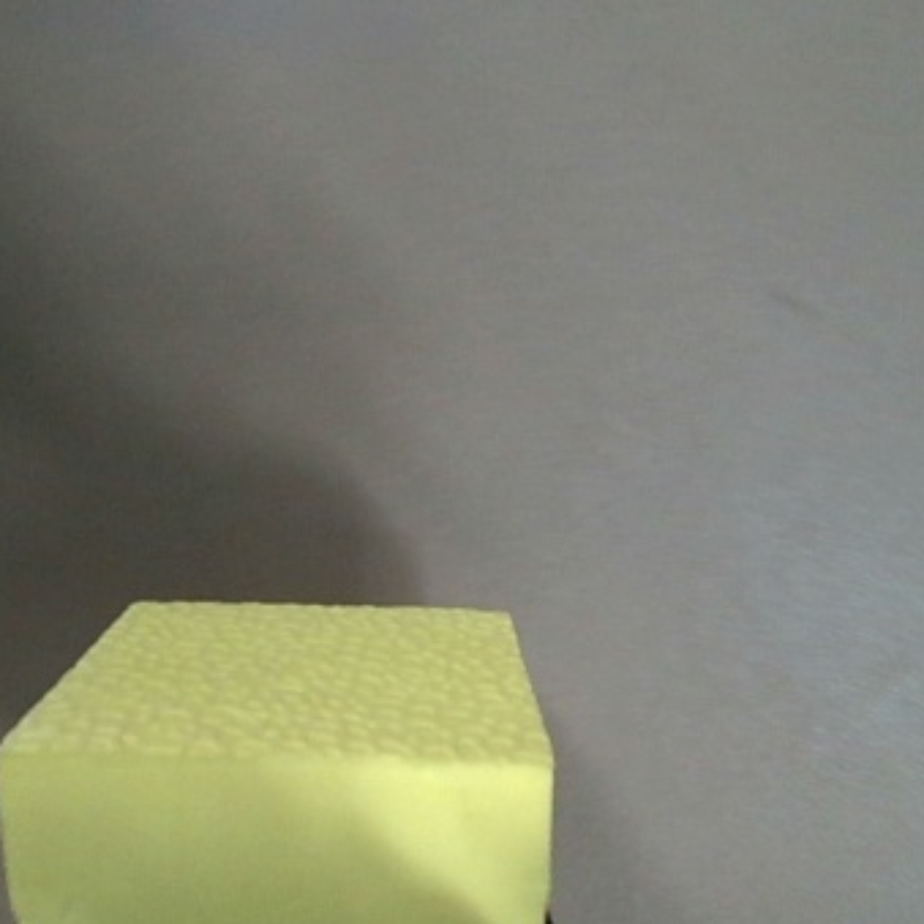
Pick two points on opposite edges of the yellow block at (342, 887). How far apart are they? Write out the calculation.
True size: about 5.5 cm
Edge pixels: (9, 887), (546, 887)
Size in pixels = 546 - 9 = 537 px
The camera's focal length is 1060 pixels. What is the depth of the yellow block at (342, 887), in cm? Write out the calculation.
Distance = focal length * true size / size in pixels = 1060 * 5.5 / 537 = 10.9 cm
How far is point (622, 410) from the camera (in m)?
0.210
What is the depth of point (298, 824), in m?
0.104
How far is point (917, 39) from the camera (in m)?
0.198
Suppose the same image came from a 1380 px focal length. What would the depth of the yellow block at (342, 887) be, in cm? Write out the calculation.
Distance = focal length * true size / size in pixels = 1380 * 5.5 / 537 = 14.1 cm
